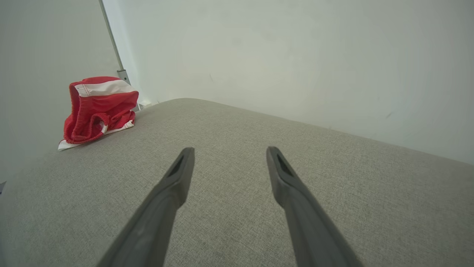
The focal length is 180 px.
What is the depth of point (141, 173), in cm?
25.2
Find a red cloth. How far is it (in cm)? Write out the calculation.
Location: (104, 97)
Edge pixels: (97, 138), (105, 77)
Size in the image = sqrt((105 - 97)^2 + (138 - 77)^2) = 62 px
Real size ≈ 12.3 cm
Depth = focal length * real size / size in the image = 180 * 12.3 / 62 = 35.7 cm
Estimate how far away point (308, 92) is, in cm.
48.2
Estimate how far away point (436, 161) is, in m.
0.25
